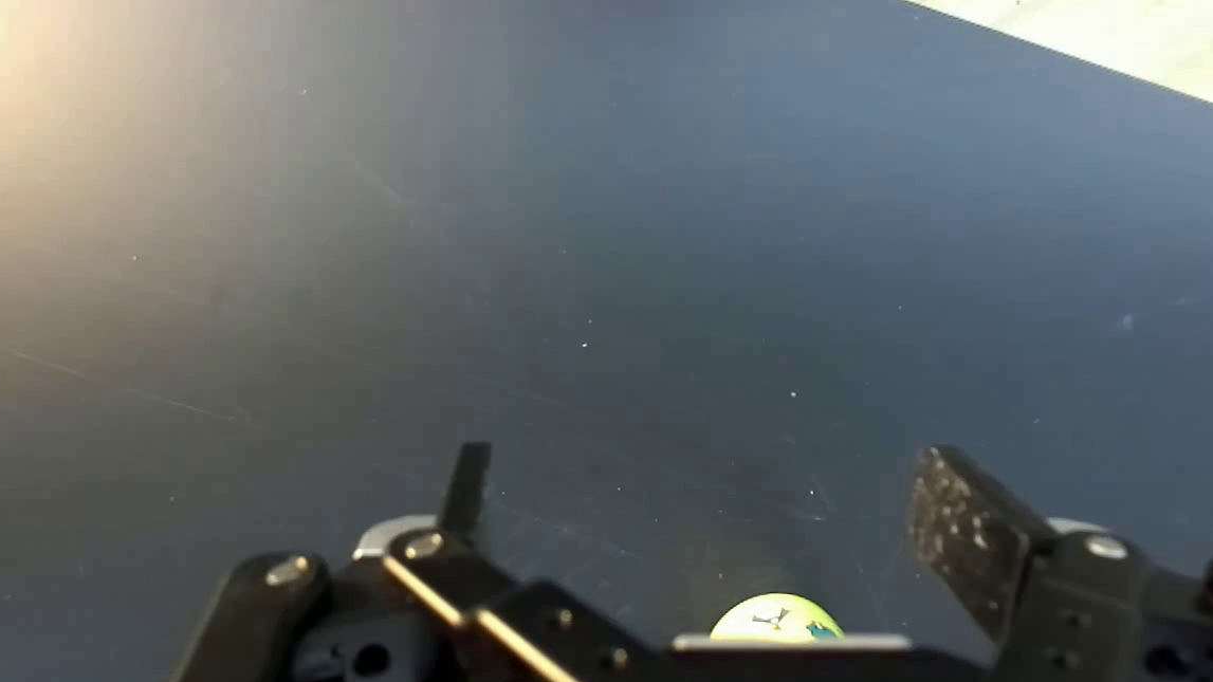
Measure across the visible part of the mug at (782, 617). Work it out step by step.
True size ≈ 6.4 cm
Edge pixels: (723, 614), (834, 620)
Size in the image = √((834 − 723)² + (620 − 614)²) = 111 px
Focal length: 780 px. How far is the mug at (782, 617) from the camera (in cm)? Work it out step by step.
Distance from the camera = focal length × true size ÷ size in the image = 780 × 6.4 ÷ 111 = 45.0 cm
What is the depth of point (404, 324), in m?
0.414
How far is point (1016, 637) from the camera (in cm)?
8.9
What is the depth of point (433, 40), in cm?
38.4
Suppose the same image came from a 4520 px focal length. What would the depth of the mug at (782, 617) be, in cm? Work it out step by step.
Distance from the camera = focal length × true size ÷ size in the image = 4520 × 6.4 ÷ 111 = 260.6 cm
